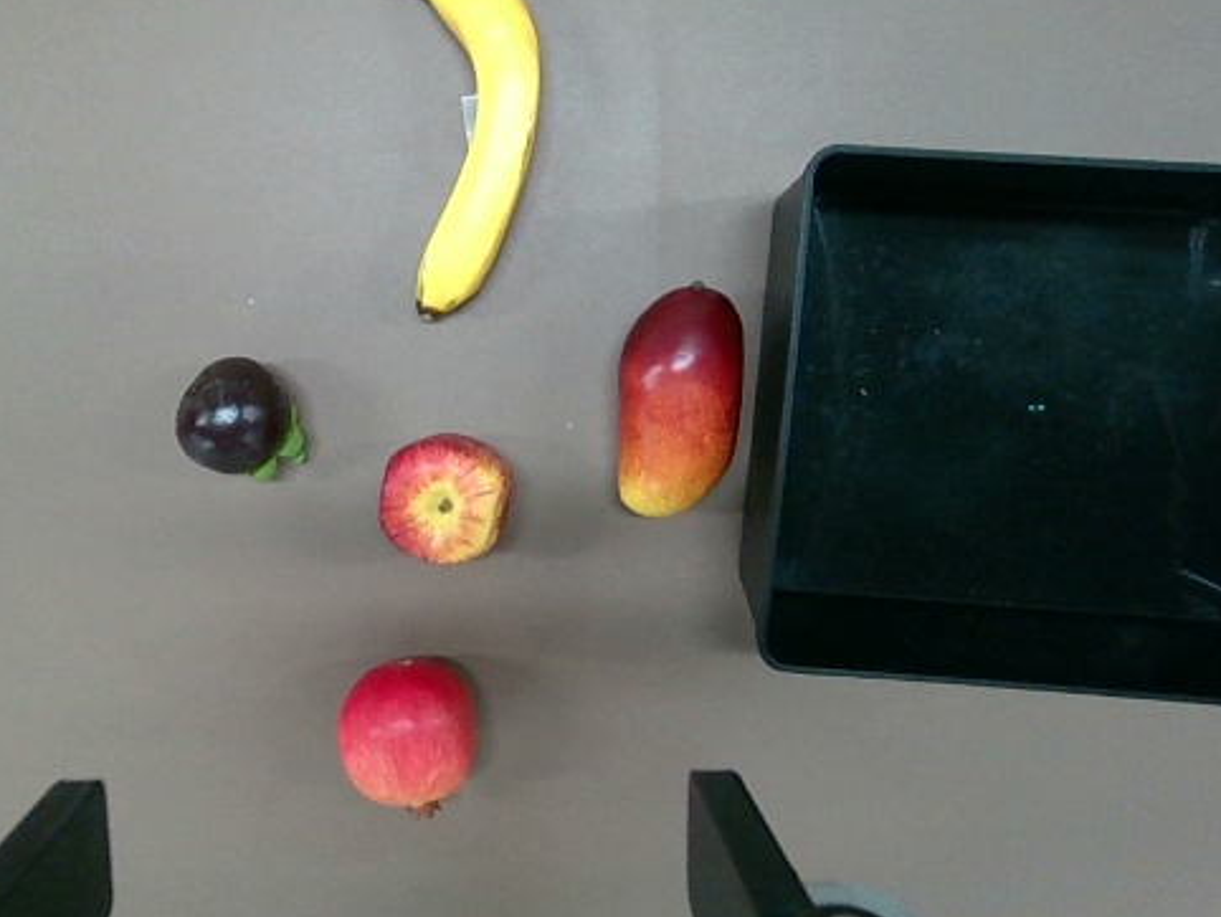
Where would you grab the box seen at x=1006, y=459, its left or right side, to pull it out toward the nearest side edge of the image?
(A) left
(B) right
B
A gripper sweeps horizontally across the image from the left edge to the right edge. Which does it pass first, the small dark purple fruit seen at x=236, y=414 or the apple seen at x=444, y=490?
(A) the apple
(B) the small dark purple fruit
B
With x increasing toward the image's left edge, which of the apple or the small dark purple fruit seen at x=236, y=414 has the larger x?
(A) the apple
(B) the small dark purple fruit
B
